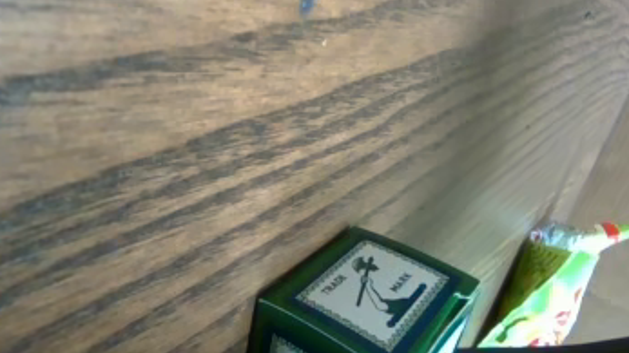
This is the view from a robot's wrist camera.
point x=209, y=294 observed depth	7.7 cm
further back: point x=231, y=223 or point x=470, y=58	point x=470, y=58
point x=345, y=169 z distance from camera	10.1 cm
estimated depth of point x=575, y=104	34.0 cm
